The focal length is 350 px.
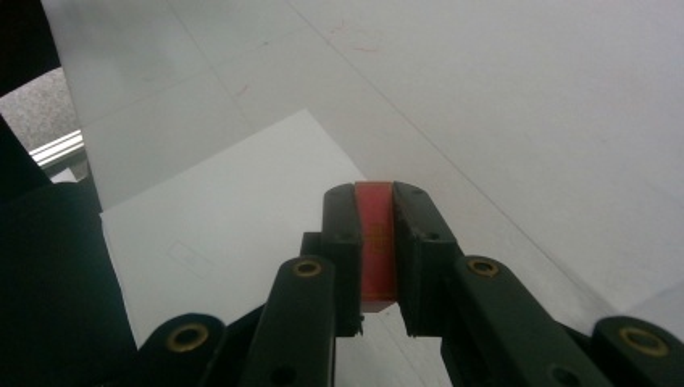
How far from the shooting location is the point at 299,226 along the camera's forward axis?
200mm

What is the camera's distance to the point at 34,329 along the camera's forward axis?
18.3 cm

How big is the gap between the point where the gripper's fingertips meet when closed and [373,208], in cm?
0.8

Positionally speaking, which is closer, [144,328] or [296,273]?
[296,273]

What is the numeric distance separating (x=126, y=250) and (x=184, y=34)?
0.20 meters

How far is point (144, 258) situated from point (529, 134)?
246mm

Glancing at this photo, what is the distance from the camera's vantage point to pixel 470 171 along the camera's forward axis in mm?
212

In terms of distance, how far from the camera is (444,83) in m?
0.25

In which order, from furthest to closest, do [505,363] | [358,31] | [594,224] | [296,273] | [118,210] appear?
[358,31], [118,210], [594,224], [296,273], [505,363]

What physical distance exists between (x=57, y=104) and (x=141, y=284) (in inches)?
49.07

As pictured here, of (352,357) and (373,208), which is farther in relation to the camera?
(352,357)

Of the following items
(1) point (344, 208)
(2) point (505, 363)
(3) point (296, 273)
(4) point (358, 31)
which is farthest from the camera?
(4) point (358, 31)

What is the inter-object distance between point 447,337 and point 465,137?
0.569 ft

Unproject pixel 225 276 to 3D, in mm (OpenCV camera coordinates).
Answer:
(-62, 44, 188)

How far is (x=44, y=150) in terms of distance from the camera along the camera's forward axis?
1014 mm

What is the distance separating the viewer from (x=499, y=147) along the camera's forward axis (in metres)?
0.22

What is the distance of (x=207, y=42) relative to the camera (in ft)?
0.97

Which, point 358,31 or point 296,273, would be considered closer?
point 296,273

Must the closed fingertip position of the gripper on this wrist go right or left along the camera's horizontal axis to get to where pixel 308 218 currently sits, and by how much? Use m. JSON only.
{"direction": "left", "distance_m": 0.027}

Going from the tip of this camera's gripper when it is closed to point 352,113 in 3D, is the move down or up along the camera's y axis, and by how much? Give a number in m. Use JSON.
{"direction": "up", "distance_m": 0.064}

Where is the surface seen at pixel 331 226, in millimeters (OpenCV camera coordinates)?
(-2, 8, 86)

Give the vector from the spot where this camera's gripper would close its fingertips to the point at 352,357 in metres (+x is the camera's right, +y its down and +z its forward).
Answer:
(-0.003, 0.068, 0.051)

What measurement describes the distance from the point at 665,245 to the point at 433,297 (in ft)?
0.59

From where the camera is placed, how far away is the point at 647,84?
239 mm

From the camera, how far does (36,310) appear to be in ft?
0.62

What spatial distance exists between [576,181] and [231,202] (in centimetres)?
20.5

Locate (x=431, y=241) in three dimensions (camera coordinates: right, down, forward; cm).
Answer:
(2.0, 1.0, 7.6)
